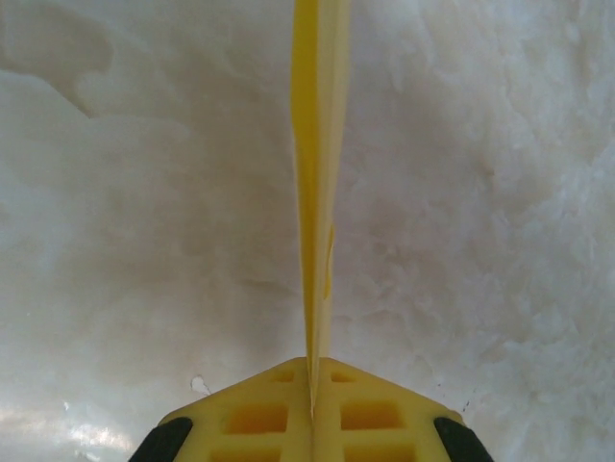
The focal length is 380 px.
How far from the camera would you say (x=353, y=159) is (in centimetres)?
17.6

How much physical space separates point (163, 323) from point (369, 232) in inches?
3.95

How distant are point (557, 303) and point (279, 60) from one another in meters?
0.261

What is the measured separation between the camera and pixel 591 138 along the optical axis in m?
0.281

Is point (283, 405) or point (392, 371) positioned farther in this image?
point (392, 371)

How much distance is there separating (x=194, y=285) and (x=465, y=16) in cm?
19.9

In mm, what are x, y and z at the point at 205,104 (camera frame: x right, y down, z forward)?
(-38, -49, 141)

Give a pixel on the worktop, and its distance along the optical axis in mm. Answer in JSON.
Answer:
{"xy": [125, 241], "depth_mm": 131}

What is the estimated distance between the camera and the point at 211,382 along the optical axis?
0.151 meters

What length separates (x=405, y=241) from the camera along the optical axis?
196 mm

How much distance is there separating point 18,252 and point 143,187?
1.67 inches

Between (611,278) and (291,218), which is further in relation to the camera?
(611,278)

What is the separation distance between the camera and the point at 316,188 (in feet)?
0.553

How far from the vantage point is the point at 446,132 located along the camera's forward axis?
0.205 metres

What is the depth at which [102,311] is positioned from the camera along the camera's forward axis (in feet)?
0.424

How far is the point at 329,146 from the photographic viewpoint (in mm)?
170

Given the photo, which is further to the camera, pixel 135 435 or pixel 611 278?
pixel 611 278

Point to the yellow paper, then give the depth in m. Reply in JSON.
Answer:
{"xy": [312, 173], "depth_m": 0.168}

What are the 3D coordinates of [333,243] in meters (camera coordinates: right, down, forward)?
(0.012, 0.004, 0.174)
